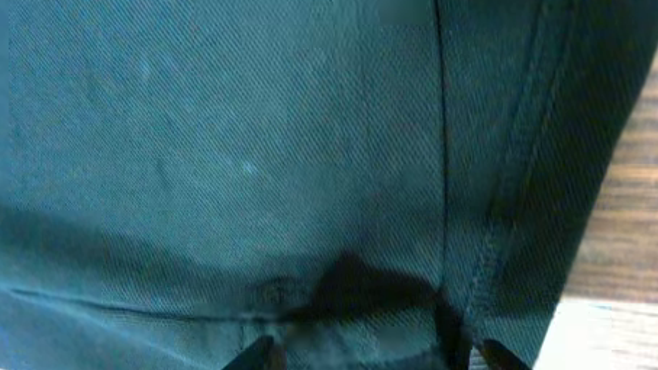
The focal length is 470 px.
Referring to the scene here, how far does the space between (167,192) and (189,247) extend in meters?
0.016

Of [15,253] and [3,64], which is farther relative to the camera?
[15,253]

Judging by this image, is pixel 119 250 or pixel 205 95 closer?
pixel 205 95

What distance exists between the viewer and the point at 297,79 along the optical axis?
4.03 inches

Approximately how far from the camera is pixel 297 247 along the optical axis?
11.7cm

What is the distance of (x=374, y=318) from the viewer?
11.4cm

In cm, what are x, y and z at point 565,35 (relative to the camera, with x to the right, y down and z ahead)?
(4.3, -2.7, 8.1)

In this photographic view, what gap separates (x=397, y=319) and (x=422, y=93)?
2.12 inches

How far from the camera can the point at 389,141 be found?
99 mm

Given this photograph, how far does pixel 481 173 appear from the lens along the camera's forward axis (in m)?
0.095

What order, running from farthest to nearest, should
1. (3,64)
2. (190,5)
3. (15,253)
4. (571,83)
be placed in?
(15,253) → (3,64) → (190,5) → (571,83)

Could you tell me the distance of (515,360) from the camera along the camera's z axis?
0.250 ft

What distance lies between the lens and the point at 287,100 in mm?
105

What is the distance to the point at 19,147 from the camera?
140 millimetres

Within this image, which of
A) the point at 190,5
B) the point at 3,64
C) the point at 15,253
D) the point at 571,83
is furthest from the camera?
the point at 15,253

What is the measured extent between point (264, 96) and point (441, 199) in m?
0.045

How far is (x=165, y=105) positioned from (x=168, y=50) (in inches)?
0.52

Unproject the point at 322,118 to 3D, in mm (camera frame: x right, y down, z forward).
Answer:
(-1, -14, 103)

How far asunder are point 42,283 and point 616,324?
16.2 centimetres

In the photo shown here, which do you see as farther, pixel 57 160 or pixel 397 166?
pixel 57 160

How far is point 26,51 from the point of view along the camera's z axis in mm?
127

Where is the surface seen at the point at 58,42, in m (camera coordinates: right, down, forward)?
(-0.066, -0.035, 0.122)

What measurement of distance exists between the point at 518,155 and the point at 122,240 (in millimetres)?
109
